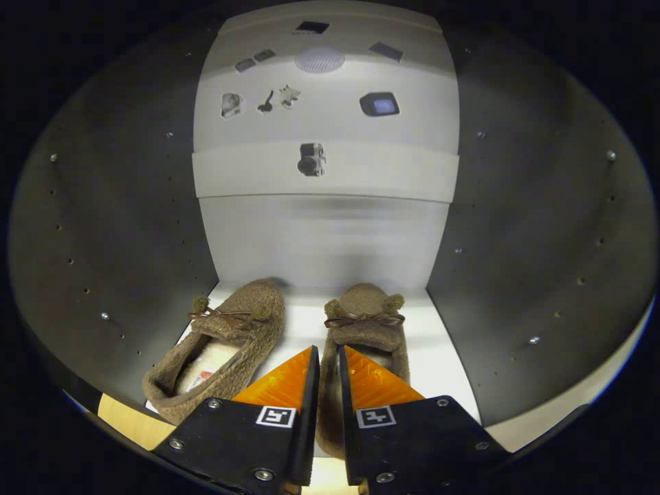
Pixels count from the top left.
Input: Distance from camera: which is greater, the surface at <414, 168> or the surface at <249, 228>?
Output: the surface at <249, 228>
Input: Distance from camera: which is greater, the white back panel at <324, 234> or the surface at <299, 384>?
Output: the white back panel at <324, 234>
Input: Distance from camera: which is greater, the surface at <302, 322> or the surface at <159, 306>?
Output: the surface at <302, 322>
Input: camera to the surface at <177, 236> distance pls
Output: about 22.8 cm
Input: The surface at <181, 243>: less than 40 cm from camera? Return a boolean.
Output: true
